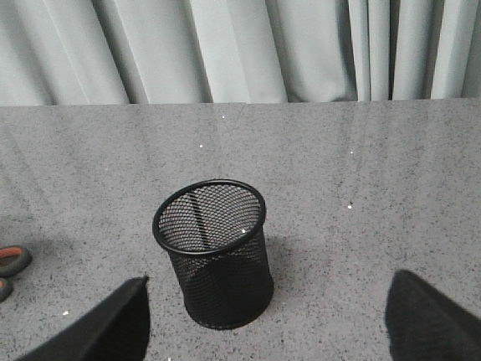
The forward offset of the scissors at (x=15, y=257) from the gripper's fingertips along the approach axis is 29 cm.
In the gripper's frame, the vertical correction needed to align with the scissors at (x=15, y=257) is 15 cm down.
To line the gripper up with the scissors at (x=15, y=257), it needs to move 27 cm left.
